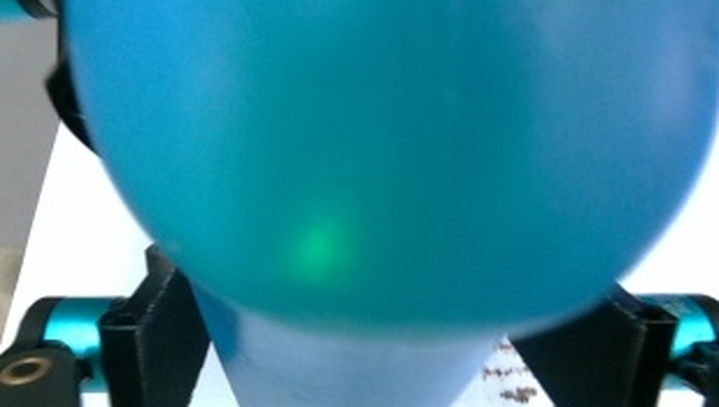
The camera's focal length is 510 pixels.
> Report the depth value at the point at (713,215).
29.7 centimeters.
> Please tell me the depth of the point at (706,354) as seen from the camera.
6.7 centimeters.
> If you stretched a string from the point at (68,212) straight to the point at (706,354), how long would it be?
27.5 centimeters.
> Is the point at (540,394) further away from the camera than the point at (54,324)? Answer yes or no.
Yes.
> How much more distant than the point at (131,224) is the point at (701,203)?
4.5 centimeters.
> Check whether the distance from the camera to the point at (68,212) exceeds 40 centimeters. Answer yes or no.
No.
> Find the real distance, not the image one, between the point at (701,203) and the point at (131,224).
31.2 centimeters.
